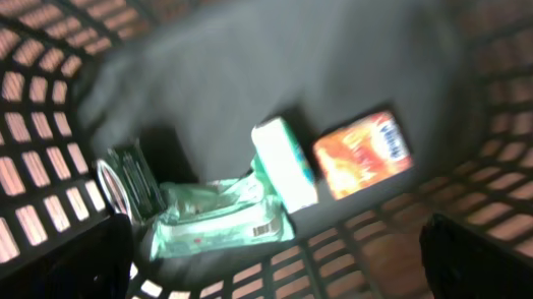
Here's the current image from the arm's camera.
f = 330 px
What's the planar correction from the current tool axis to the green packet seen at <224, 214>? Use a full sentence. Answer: To line the gripper up with the green packet seen at <224, 214> in its own frame, it should move 42 mm left and 123 mm down.
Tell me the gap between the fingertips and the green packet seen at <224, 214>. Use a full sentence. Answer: The distance separating the green packet seen at <224, 214> from the fingertips is 192 mm.
